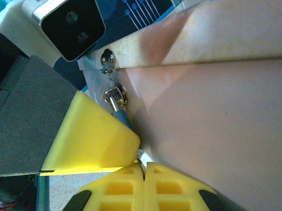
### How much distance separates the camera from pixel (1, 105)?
That's 7.0 centimeters.

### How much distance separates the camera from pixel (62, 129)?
That's 6.8 centimeters.

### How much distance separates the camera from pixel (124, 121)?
That's 10.1 centimeters.

